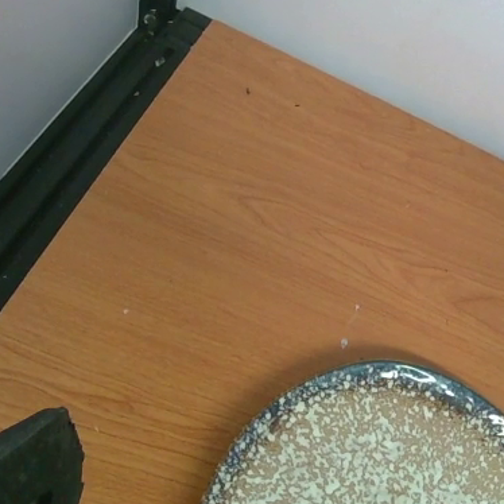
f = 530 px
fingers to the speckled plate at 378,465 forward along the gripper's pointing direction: 190 mm
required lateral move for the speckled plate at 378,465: right
